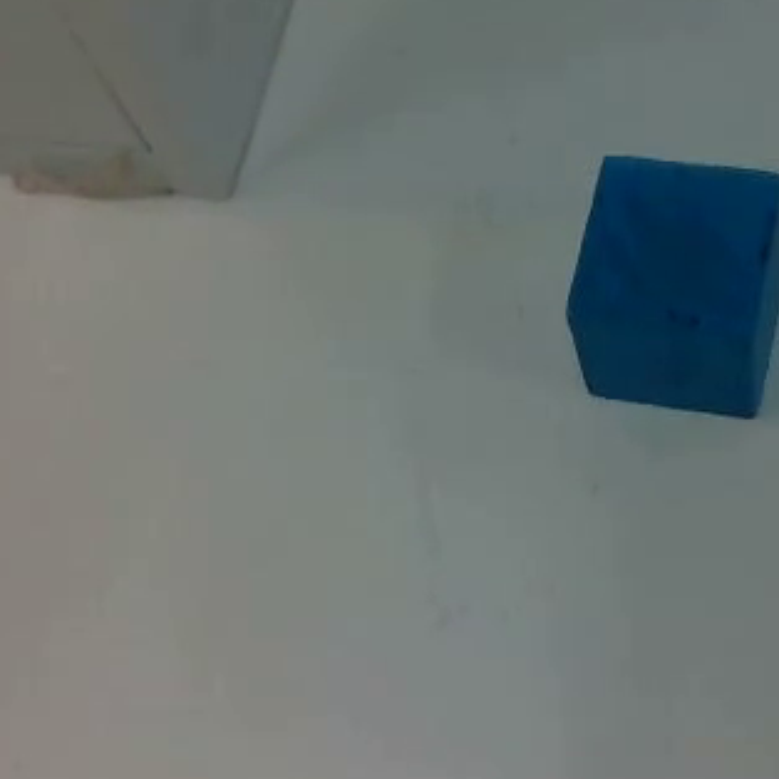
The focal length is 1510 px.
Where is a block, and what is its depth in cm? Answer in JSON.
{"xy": [678, 279], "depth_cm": 38.4}
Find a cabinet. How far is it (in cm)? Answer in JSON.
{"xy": [88, 11], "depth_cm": 39.6}
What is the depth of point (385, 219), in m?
0.466
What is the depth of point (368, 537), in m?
0.425
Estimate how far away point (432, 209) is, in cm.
46.6
